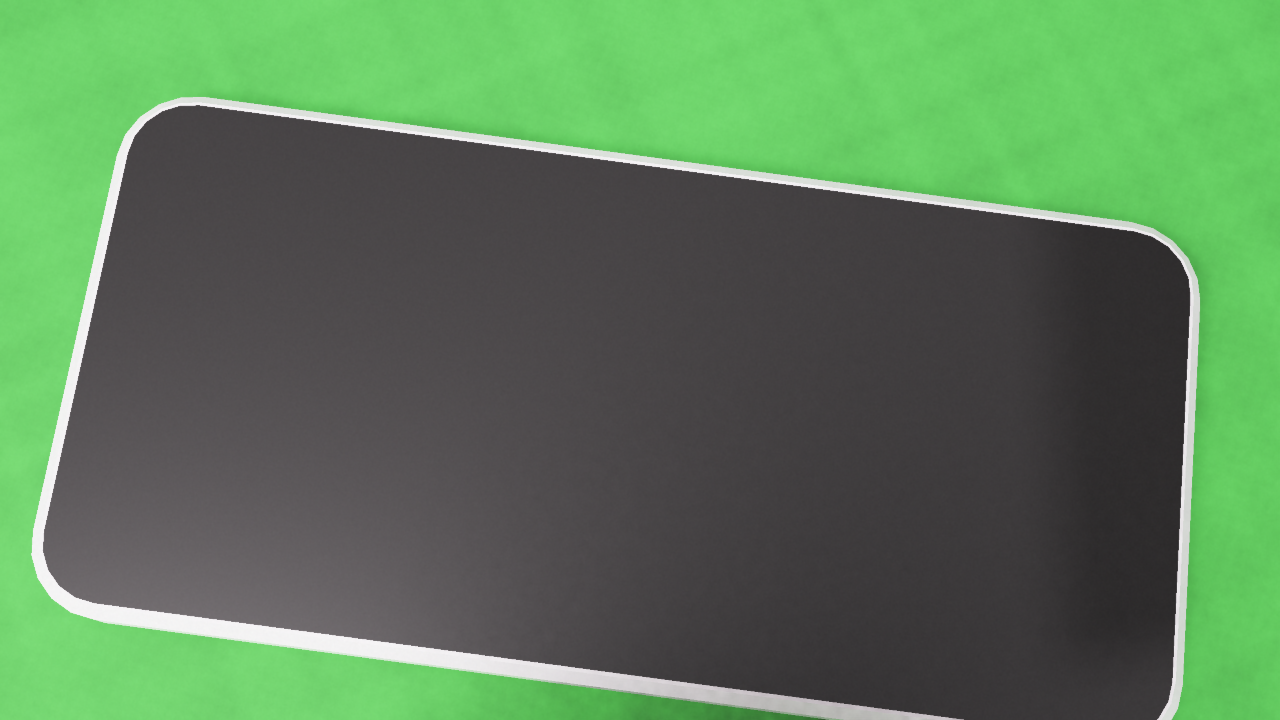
### I want to know how far the surface at <305, 556> is from the camera. (Unit: millimeters) A rough figure will do. Return JSON.
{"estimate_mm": 219}

### I want to know how far the phone located at <627, 423> is from the camera. (Unit: millimeters) A rough figure will do. Return JSON.
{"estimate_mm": 225}

### I want to know how far the surface at <716, 551> is from the camera. (Unit: millimeters) A rough figure will do. Return JSON.
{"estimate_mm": 221}

### I want to know how far the surface at <1187, 452> is from the camera. (Unit: millimeters) A rough figure will do. Return JSON.
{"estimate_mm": 227}

### I want to know how far the surface at <281, 535> is from the camera. (Unit: millimeters) A rough figure will do. Return JSON.
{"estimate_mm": 219}

